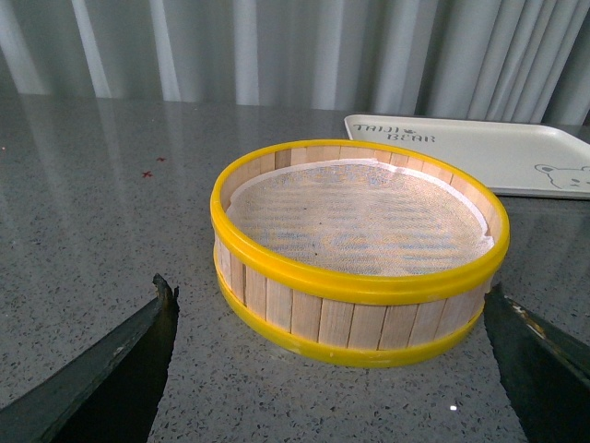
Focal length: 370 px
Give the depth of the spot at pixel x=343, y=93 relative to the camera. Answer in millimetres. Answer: 727 mm
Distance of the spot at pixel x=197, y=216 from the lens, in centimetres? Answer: 36.9 cm
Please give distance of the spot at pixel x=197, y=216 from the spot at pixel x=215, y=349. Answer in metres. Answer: 0.168 m
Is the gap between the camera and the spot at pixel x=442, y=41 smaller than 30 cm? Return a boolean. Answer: False
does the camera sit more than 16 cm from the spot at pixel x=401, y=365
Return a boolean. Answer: True
